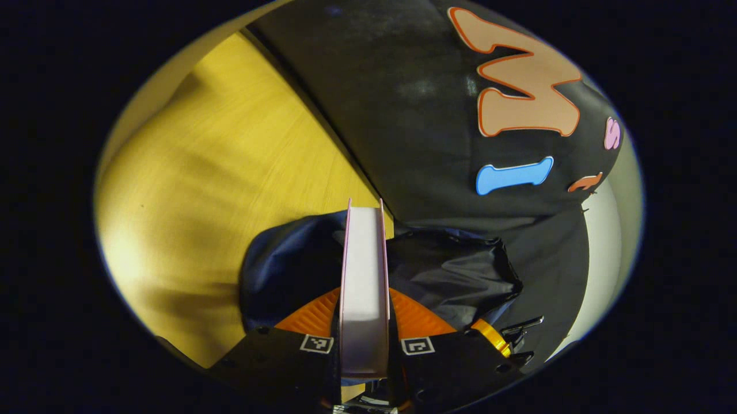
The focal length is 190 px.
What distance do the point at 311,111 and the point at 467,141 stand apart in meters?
0.367

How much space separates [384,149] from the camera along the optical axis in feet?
1.408

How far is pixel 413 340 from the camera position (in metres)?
0.063

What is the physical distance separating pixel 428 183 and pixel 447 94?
1.051 ft

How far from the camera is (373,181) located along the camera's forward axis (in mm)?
557

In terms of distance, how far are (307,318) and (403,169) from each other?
1.535 feet

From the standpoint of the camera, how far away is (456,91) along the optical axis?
0.238 metres

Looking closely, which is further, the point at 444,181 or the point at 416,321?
the point at 444,181

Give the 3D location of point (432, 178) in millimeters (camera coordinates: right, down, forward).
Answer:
(187, -107, 508)

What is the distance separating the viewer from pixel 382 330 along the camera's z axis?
0.093 meters

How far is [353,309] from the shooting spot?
105mm

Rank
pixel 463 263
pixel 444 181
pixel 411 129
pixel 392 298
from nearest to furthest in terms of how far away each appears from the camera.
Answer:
pixel 392 298 < pixel 463 263 < pixel 411 129 < pixel 444 181

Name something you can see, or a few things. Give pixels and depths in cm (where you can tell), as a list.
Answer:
- schoolbag (455,270): 21.3 cm
- tabletop (219,190)
- book (364,275): 12.5 cm

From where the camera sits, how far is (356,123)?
1.195 feet

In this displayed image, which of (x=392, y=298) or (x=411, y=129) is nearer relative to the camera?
(x=392, y=298)

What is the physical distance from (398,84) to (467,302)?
15.86 inches

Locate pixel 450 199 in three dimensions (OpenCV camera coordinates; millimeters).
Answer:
(288, -43, 604)

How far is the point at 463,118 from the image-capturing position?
0.295 m
